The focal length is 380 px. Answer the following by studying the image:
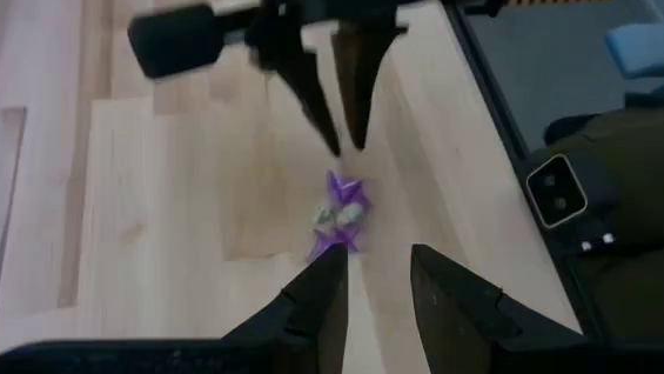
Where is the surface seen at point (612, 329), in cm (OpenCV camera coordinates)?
(19.2, 9.8, 24.8)

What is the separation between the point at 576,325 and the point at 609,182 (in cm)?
9.9

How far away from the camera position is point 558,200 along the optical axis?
254 millimetres

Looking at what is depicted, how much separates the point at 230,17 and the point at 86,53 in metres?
0.194

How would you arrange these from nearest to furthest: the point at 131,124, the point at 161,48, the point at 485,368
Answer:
the point at 485,368 → the point at 161,48 → the point at 131,124

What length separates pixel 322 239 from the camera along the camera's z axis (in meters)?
0.260

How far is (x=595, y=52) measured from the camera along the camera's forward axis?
153.6cm

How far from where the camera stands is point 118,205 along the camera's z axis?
0.262m

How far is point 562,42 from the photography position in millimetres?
1544

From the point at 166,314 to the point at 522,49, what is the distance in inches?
65.48

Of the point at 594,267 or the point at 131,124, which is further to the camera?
the point at 131,124

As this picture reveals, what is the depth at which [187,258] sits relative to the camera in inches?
9.83

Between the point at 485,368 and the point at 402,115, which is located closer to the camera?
the point at 485,368

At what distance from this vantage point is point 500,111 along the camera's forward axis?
325mm

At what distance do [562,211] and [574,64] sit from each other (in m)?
1.573

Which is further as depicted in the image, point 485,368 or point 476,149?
point 476,149

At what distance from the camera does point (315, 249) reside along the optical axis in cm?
25.8

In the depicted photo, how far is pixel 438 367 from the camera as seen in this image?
0.271 ft

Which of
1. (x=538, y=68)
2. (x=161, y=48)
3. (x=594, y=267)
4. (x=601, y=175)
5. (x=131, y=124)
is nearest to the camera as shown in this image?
(x=161, y=48)

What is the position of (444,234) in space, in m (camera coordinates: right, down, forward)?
(0.082, 0.034, 0.272)

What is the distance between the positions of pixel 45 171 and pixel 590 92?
171.3 cm

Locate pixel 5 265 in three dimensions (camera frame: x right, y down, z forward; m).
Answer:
(-0.201, 0.048, 0.239)

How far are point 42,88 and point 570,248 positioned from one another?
1.340 ft
